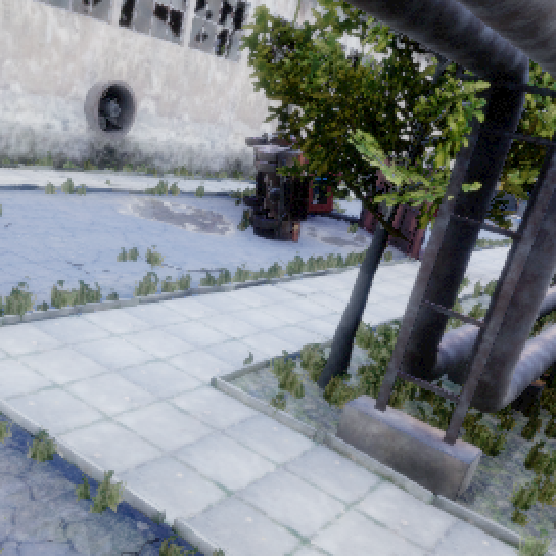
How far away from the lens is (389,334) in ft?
45.5

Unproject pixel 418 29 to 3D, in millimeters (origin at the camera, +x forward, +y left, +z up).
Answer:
(5695, -1111, 1960)

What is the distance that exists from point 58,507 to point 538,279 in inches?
238

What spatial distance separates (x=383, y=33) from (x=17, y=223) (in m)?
10.6

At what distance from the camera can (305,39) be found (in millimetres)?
9670

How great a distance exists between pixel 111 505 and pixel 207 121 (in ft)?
90.5

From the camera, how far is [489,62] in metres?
7.09

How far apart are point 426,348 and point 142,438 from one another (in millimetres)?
3981

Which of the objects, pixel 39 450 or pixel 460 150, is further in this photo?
pixel 460 150

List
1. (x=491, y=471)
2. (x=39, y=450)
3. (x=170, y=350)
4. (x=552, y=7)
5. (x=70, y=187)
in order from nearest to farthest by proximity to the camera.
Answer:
1. (x=552, y=7)
2. (x=39, y=450)
3. (x=491, y=471)
4. (x=170, y=350)
5. (x=70, y=187)

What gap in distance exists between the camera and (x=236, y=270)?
1673 centimetres

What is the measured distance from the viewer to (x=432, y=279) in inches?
344

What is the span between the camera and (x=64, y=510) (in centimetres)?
605

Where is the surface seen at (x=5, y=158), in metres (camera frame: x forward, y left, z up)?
(23.55, 9.80, 4.12)

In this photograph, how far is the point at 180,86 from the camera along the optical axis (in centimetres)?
2990

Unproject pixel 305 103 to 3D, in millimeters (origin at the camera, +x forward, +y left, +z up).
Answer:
(10043, -365, 2478)

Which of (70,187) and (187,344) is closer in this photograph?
(187,344)

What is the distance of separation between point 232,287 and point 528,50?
10.2 m

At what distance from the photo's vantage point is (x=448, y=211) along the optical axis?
26.7 feet

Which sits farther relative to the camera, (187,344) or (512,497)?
(187,344)

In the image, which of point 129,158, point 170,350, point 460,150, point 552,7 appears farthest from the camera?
point 129,158

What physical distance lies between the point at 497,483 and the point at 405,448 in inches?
63.0

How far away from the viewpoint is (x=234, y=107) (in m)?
33.4
